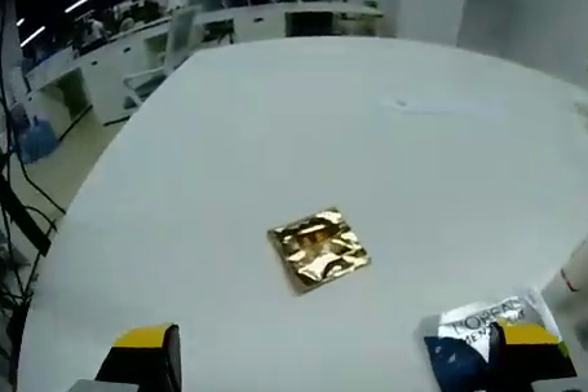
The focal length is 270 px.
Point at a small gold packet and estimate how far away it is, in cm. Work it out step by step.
Pixel: (318, 246)
Edges: (284, 263), (352, 231)
Apparent span = sqrt((352 - 284)^2 + (263 - 231)^2) = 75 px
Actual span: about 6.1 cm
Distance = focal length * actual span / apparent span = 270 * 6.1 / 75 = 22.0 cm
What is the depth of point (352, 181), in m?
0.266
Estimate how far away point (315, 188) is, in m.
0.259
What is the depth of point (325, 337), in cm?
16.3
